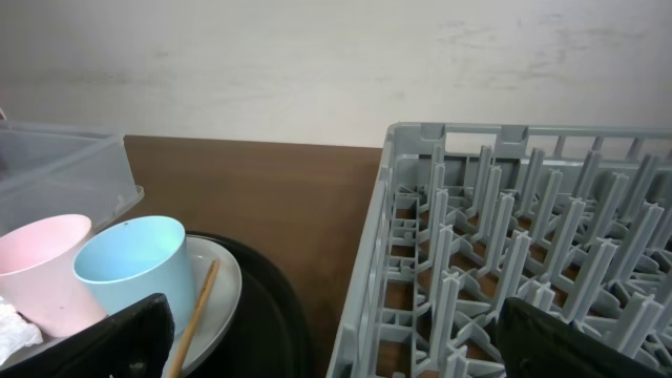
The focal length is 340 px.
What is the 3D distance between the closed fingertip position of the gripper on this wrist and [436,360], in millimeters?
186

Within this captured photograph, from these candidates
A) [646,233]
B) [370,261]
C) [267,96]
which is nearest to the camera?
[370,261]

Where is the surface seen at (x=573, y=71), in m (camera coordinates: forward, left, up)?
(0.491, -0.351, 0.169)

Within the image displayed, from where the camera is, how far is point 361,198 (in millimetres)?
481

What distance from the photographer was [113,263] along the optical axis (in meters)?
0.267

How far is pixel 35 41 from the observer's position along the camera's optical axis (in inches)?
28.06

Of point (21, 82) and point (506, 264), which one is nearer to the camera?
point (506, 264)

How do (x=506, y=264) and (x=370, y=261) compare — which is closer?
(x=370, y=261)

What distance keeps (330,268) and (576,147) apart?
1.149 ft

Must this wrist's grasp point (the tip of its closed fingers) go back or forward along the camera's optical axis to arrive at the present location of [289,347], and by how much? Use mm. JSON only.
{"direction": "forward", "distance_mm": 173}

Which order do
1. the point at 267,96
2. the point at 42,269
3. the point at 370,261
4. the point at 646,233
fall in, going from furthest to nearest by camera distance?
the point at 267,96 → the point at 646,233 → the point at 42,269 → the point at 370,261

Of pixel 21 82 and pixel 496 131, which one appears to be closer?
pixel 496 131

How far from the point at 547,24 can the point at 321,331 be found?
1.655ft

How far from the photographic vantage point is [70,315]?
270 mm

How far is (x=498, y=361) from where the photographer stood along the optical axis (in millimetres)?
244

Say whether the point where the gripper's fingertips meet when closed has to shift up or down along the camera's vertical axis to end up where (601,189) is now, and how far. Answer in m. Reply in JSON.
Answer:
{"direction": "up", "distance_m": 0.033}

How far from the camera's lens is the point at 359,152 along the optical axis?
61.4cm

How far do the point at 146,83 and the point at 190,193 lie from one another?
0.326 metres

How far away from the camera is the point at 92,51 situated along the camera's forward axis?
689 millimetres

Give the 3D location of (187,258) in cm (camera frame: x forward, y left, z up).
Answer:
(26.6, 11.4, -5.5)

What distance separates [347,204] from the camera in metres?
0.469

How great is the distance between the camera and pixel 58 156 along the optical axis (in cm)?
52.0

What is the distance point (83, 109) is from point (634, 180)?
3.265 ft

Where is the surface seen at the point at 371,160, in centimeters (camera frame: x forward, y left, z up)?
(58.5, -6.5, 4.8)

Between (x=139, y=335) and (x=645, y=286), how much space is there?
38.7cm

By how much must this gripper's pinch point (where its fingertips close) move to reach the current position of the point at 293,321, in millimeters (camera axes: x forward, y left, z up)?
(187, 33, -76)

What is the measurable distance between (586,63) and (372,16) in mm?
318
